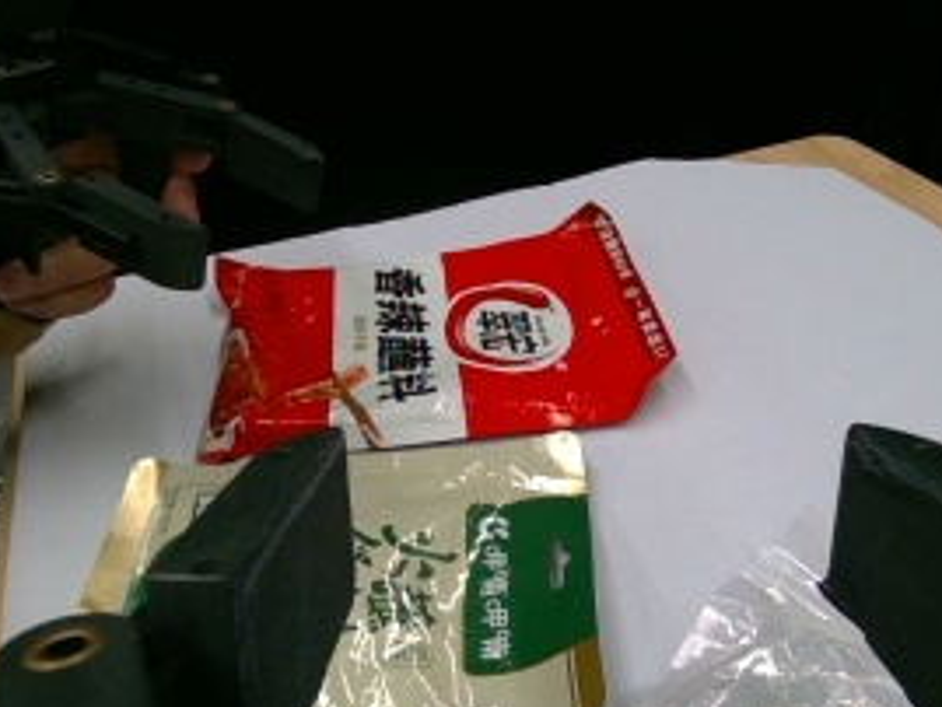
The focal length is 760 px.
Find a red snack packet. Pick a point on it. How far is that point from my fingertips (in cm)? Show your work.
Where the fingertips would meet: pixel (587, 464), depth ≈ 11.2 cm
Red snack packet: pixel (495, 341), depth ≈ 37.6 cm
Forward = object depth - fingertip depth = 37.6 - 11.2 = 26.4 cm
Right of the fingertips ≈ -2.5 cm
Down from the fingertips ≈ -4.5 cm
Straight-line distance = √(forward² + right² + down²) = √(26.4² + (-2.5)² + (-4.5)²) = 26.9 cm
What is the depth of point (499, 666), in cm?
24.8
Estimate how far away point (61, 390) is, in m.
0.367
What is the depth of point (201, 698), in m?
0.068
